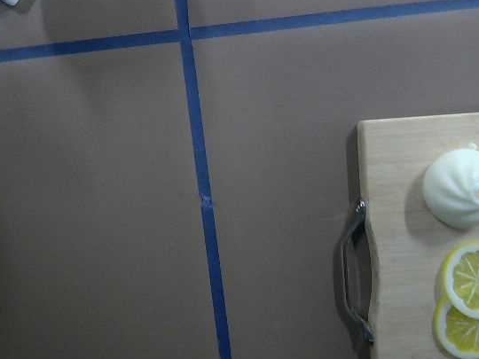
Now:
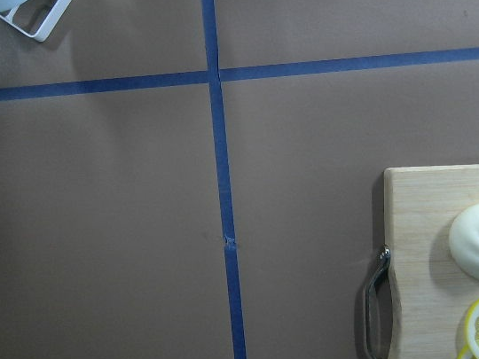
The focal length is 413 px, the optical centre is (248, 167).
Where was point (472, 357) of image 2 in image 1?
[451, 307]
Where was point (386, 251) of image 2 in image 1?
[361, 203]
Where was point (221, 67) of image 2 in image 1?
[191, 26]
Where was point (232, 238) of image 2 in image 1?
[209, 197]
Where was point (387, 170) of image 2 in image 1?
[359, 123]
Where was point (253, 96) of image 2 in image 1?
[224, 53]
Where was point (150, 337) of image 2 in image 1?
[128, 298]
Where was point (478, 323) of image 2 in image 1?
[456, 272]
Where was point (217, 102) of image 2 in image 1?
[189, 60]
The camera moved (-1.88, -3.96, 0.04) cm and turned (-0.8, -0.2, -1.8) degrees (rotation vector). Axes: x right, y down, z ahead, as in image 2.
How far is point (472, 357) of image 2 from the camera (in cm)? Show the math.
In image 1: (451, 307)
Lens distortion: small
Corrected for the turn = (451, 307) rotated by (0.8, 0.2, 1.8) degrees = (447, 307)
Disparity in y = 307 - 357 = -50 px
Pixels from centre = 307 - 167 = 140 px
Depth = (focal length * move down - pixels from centre * move ahead) / disparity = (413 * (-3.96) - 140 * 0.04) / (-50) = (-1635.48 - 5.6) / (-50) = -1641.08 / (-50) = 32.8 cm
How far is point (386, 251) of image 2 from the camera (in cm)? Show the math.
In image 1: (361, 203)
Lens distortion: small
Corrected for the turn = (361, 203) rotated by (0.8, 0.2, 1.8) degrees = (361, 201)
Disparity in y = 201 - 251 = -50 px
Pixels from centre = 201 - 167 = 34 px
Depth = (focal length * move down - pixels from centre * move ahead) / disparity = (413 * (-3.96) - 34 * 0.04) / (-50) = (-1635.48 - 1.36) / (-50) = -1636.84 / (-50) = 32.7 cm
